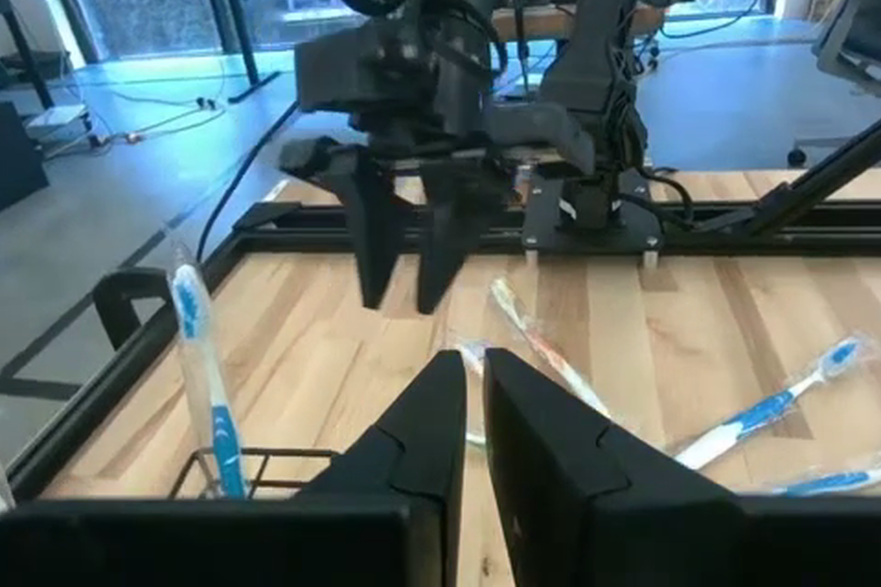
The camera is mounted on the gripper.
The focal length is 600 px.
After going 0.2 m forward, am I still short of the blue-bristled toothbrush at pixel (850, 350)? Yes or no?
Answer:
yes
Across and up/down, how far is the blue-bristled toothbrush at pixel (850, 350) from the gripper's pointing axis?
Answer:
27.7 cm right / 13.7 cm down
